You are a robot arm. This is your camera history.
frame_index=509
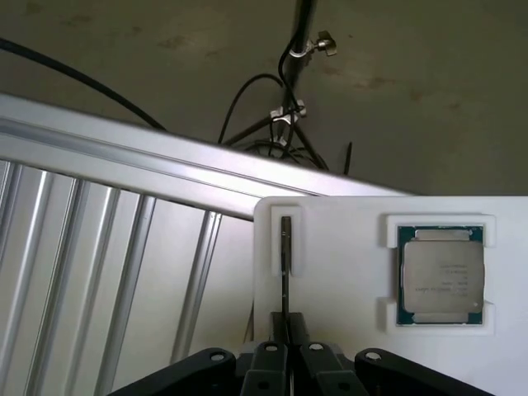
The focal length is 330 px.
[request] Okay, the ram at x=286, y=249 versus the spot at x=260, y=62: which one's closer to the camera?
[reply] The ram at x=286, y=249 is nearer.
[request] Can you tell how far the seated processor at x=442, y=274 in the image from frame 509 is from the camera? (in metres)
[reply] It's roughly 0.168 m from the lens.
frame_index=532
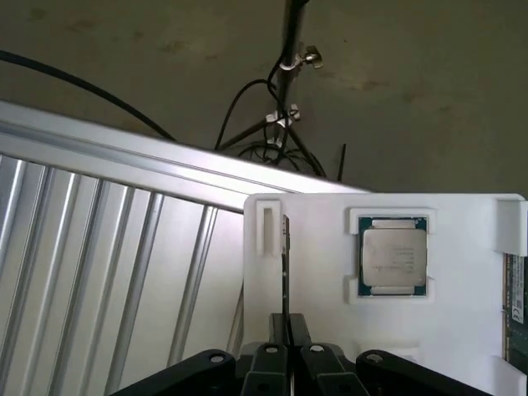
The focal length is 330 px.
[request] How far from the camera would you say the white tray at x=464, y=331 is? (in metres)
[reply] About 0.225 m.
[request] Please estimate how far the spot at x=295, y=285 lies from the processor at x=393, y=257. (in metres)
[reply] That's roughly 0.068 m.
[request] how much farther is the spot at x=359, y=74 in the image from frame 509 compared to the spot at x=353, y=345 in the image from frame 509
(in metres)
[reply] I'd say 0.865 m.
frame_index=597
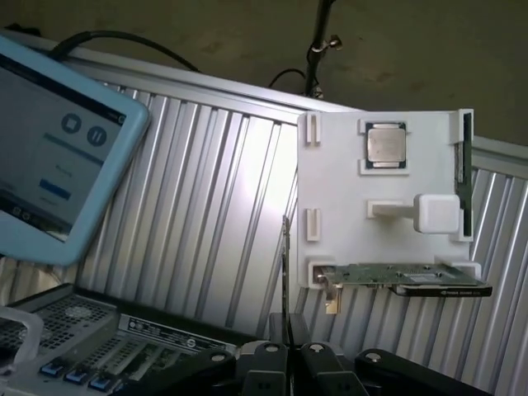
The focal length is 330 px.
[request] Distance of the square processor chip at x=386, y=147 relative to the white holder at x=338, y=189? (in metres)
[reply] Around 0.071 m, point to point.
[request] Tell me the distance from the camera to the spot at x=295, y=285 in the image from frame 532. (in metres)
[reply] Close to 0.226 m.
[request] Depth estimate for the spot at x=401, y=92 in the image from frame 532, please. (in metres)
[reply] That's 1.098 m.
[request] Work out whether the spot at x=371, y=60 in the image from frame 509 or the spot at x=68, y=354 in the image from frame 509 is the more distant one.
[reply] The spot at x=371, y=60 in the image from frame 509 is the farther one.
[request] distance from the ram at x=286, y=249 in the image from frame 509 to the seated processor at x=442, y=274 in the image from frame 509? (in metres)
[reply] Estimated: 0.082 m.
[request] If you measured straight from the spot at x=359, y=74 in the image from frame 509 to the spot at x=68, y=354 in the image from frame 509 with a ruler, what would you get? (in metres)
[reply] I'd say 1.079 m.
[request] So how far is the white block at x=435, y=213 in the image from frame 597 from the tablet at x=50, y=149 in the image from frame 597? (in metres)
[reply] ~0.409 m
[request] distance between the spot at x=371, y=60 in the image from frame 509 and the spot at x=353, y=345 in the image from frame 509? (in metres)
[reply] They're about 1.064 m apart.
